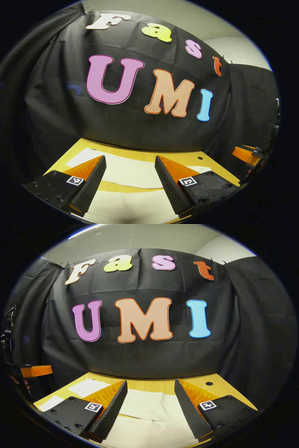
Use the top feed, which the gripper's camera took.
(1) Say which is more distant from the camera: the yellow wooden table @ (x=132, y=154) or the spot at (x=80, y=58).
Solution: yellow wooden table @ (x=132, y=154)
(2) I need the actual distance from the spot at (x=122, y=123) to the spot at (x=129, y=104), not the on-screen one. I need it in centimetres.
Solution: 13.8
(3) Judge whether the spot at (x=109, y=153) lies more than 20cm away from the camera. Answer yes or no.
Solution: yes
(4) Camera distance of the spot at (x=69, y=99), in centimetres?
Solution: 44.6
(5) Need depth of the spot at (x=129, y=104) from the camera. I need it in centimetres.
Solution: 54.5
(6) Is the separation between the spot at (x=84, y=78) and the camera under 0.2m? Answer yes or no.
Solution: no
